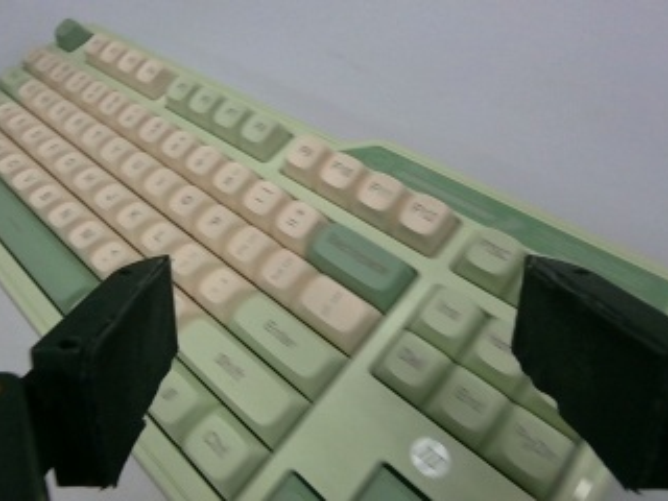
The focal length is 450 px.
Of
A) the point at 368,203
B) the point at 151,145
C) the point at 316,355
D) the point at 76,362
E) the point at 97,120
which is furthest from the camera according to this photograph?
the point at 97,120

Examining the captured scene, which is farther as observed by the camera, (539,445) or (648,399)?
(539,445)

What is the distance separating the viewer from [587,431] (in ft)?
0.261

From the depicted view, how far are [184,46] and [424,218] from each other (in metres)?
0.251

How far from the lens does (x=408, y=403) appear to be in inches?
5.43

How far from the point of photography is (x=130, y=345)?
7.5 cm

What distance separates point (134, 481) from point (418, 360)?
10.7 cm

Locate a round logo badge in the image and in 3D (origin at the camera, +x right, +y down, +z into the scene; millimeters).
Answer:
[428, 458], at (26, 58, 129)

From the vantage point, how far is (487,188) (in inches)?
6.97

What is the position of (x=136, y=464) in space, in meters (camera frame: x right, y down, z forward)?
(-0.070, 0.075, 0.154)

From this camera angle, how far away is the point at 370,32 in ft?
0.998

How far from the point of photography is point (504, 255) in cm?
14.9

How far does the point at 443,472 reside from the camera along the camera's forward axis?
0.126 metres

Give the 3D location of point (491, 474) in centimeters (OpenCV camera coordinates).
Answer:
(4.2, 6.1, 12.5)

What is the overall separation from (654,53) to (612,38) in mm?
24

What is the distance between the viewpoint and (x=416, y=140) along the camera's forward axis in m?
0.239

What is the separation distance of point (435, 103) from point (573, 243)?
12.7cm

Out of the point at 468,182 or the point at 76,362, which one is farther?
the point at 468,182
